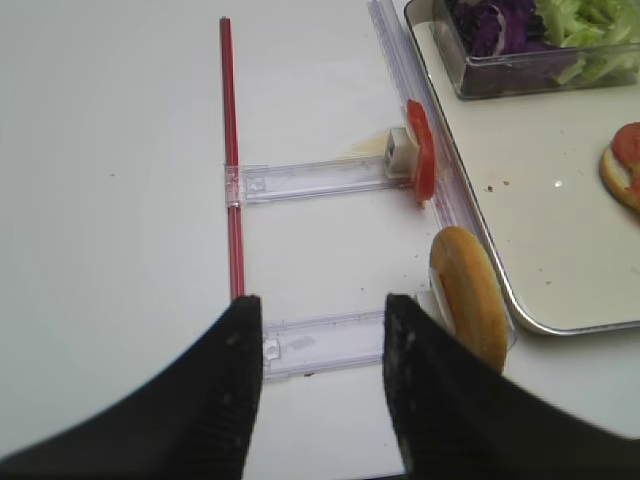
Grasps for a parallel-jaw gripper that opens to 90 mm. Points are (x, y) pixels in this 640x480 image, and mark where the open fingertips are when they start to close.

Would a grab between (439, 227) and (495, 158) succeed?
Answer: No

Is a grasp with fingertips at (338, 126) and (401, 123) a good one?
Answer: No

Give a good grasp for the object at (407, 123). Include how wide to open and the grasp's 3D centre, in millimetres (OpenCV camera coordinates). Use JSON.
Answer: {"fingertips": [[376, 156], [437, 152]], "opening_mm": 49, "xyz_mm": [68, -50, 390]}

